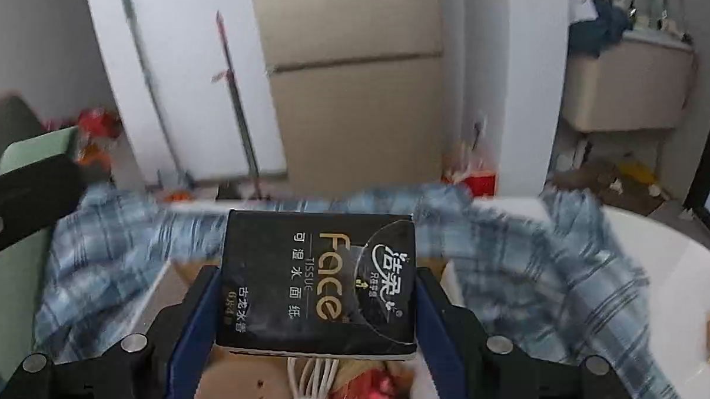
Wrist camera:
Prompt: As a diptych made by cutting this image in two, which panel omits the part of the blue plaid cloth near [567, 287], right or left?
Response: left

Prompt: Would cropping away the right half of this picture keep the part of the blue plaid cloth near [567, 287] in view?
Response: no

